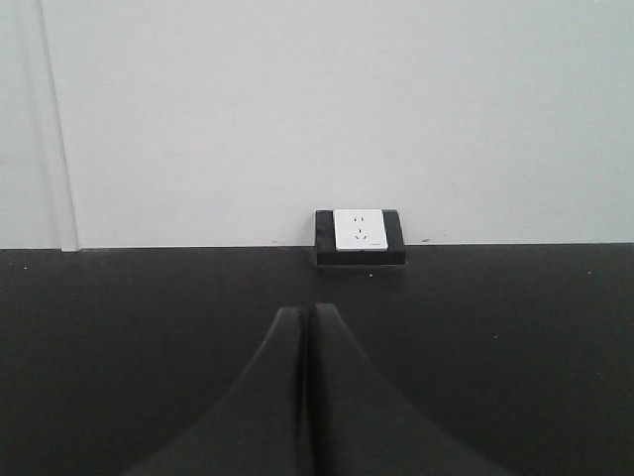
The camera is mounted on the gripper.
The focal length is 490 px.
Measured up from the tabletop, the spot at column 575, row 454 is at 0.0 inches.
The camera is 13.0 inches above the tabletop.
